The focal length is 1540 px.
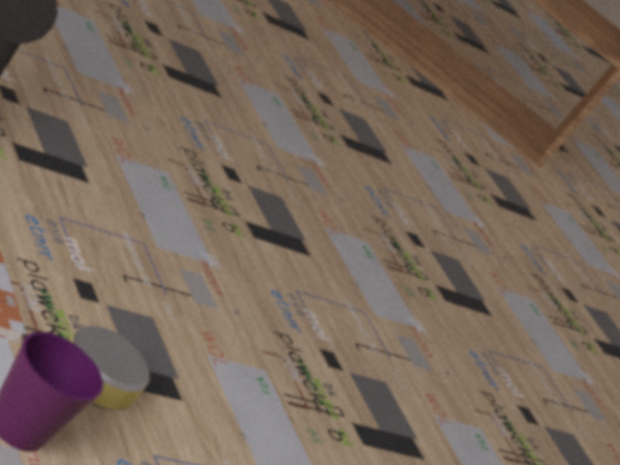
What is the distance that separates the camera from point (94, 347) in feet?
4.70

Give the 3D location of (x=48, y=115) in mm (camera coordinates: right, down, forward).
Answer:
(-313, -141, 1833)

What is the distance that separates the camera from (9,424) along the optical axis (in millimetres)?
1290

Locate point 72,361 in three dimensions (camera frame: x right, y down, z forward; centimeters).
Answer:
(-20.7, 11.3, 133.2)

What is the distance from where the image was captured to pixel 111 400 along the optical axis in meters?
1.42

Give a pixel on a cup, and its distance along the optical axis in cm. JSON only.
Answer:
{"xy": [33, 400], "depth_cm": 127.0}

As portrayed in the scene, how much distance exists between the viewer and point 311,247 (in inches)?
79.12

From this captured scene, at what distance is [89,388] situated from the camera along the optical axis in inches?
51.89

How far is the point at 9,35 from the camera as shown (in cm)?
154.8

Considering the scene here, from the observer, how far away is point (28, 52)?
6.350ft

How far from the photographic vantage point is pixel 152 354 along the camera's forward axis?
5.118 feet
